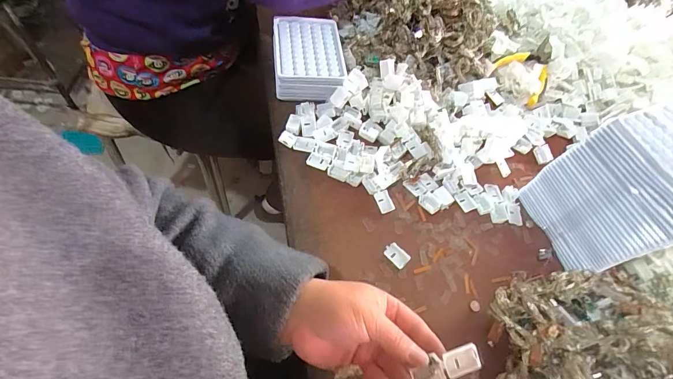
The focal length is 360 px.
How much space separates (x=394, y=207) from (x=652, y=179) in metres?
0.256

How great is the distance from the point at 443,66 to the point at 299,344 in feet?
1.510

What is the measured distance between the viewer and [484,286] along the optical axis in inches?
16.57

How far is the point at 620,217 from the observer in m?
0.386

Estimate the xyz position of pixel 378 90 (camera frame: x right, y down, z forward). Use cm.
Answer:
(6.0, -14.2, 52.3)

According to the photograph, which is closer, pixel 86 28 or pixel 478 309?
pixel 478 309

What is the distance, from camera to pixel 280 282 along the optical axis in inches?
11.69

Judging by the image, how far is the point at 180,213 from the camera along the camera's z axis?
1.099 ft

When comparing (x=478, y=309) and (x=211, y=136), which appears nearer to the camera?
(x=478, y=309)

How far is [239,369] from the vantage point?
0.772 feet

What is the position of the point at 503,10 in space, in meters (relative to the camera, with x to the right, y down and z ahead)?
(0.307, -0.331, 0.672)

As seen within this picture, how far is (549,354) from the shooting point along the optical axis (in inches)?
14.35

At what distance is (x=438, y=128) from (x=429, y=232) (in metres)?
0.148

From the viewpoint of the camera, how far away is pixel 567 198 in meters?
0.433

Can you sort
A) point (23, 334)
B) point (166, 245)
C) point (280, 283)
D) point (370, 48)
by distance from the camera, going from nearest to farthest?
1. point (23, 334)
2. point (166, 245)
3. point (280, 283)
4. point (370, 48)

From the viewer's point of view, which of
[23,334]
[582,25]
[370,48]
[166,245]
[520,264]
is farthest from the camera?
[582,25]

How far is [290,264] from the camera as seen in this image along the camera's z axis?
31.3 centimetres

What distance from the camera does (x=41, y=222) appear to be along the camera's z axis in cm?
19.5

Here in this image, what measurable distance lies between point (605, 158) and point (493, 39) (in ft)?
0.982

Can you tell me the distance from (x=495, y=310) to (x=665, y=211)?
0.186 m

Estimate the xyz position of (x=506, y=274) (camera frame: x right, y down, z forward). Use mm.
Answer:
(203, 102, 434)

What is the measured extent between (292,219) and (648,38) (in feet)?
2.407

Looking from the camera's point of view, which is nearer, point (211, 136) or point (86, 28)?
point (86, 28)
